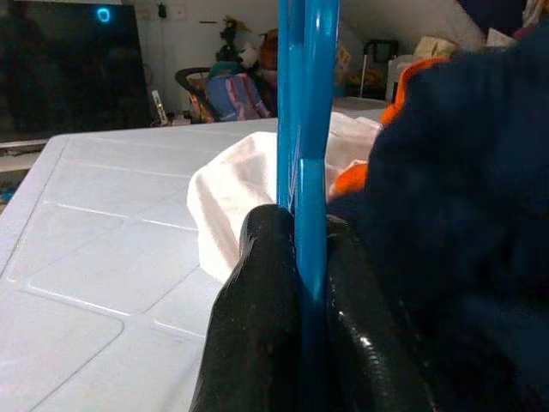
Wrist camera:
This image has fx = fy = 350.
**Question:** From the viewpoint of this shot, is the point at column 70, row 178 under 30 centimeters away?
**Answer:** No.

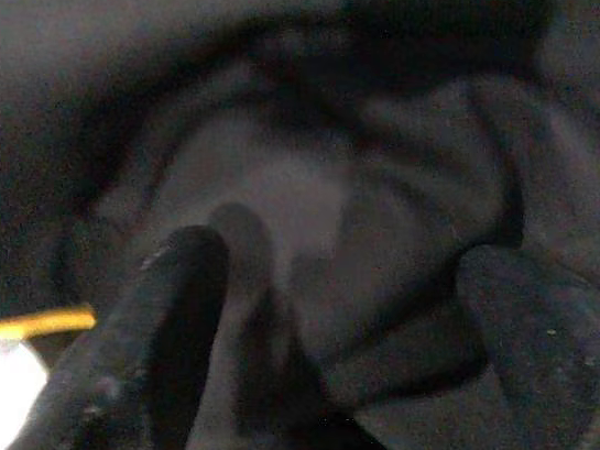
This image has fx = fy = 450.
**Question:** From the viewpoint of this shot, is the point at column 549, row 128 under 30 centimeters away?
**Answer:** Yes.

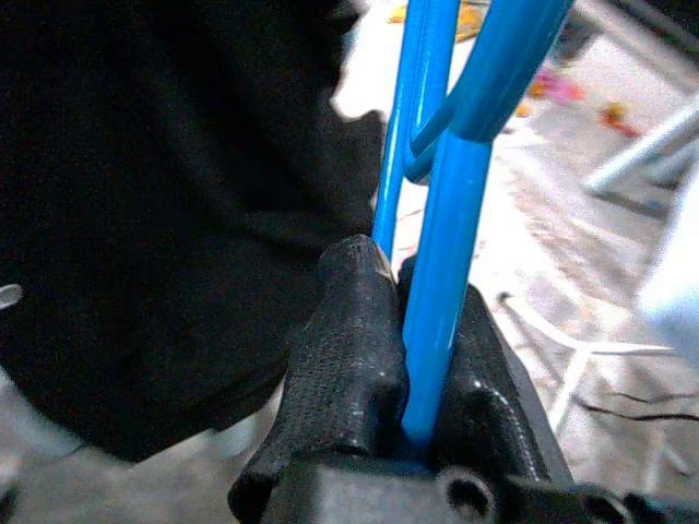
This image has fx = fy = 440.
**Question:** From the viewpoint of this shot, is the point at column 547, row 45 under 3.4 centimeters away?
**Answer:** No.

